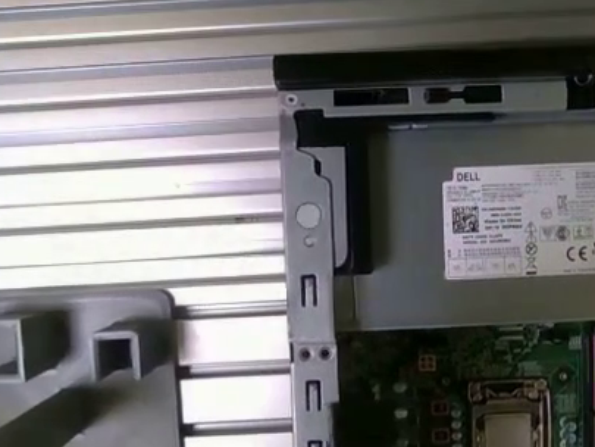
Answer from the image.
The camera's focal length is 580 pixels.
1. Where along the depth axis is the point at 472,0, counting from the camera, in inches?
I'd say 15 inches.
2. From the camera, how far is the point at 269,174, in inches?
15 inches from the camera.
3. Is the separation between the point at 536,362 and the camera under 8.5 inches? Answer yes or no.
no
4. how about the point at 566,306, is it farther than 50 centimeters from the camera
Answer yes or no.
no
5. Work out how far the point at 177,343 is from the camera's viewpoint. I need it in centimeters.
About 38 centimeters from the camera.
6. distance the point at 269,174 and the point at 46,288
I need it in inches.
Around 7 inches, point to point.
